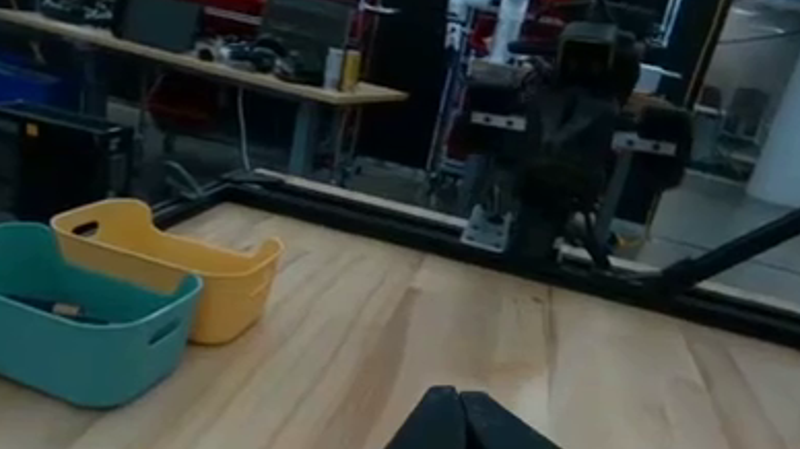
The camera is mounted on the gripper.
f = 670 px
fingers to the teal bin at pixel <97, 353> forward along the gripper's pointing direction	234 millimetres
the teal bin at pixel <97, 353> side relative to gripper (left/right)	Left
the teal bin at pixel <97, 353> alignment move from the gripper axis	Left by 172 millimetres; down by 94 millimetres
